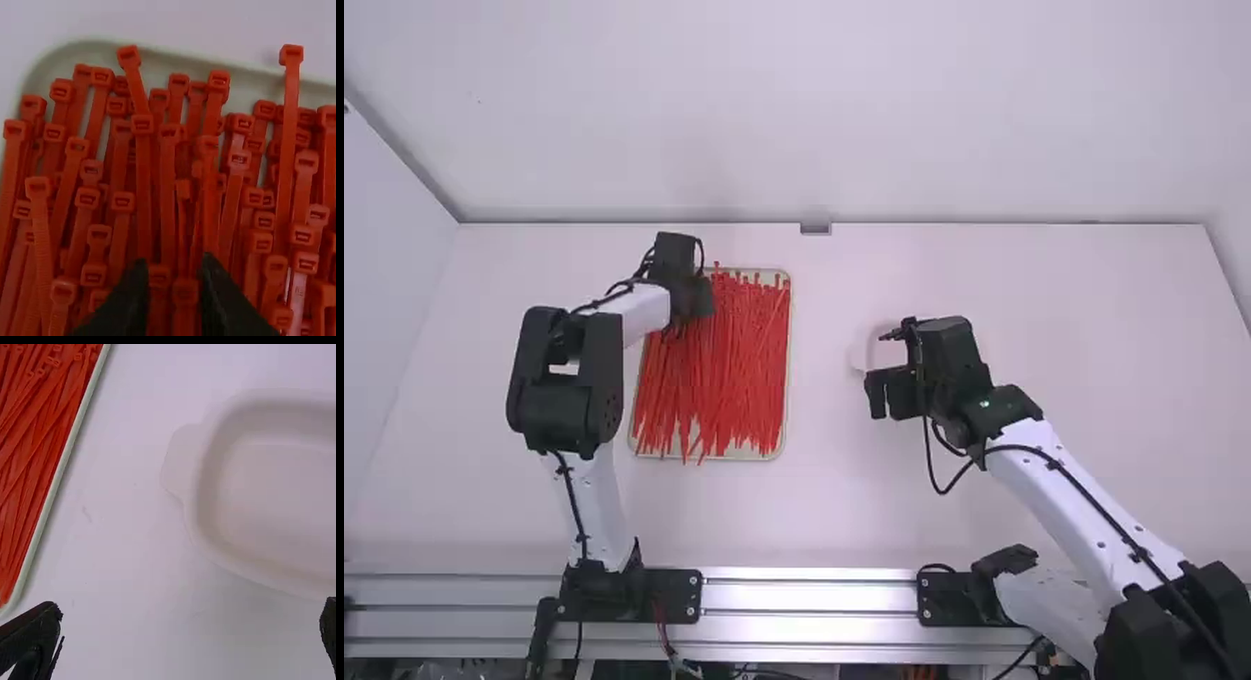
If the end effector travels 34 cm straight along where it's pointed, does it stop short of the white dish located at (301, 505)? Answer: No
